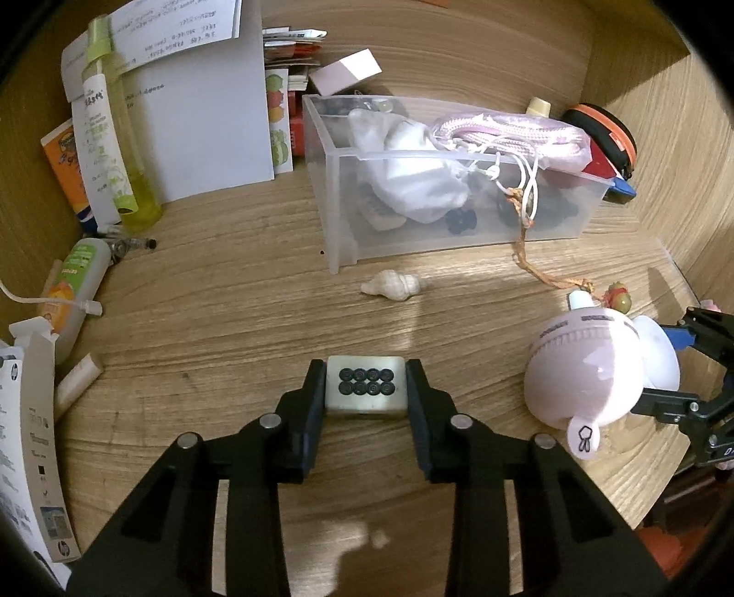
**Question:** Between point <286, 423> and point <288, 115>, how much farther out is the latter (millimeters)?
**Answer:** 145 mm

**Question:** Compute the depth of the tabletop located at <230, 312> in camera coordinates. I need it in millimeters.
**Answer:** 148 mm

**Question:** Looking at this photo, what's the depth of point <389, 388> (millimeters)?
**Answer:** 109 mm

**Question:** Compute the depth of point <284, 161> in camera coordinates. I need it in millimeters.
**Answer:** 248 mm

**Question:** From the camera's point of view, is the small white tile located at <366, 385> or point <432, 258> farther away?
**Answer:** point <432, 258>

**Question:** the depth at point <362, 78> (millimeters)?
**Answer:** 230 mm

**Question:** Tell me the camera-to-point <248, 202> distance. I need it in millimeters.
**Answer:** 221 mm

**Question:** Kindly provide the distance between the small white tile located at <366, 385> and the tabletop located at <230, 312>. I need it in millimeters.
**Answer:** 91 mm

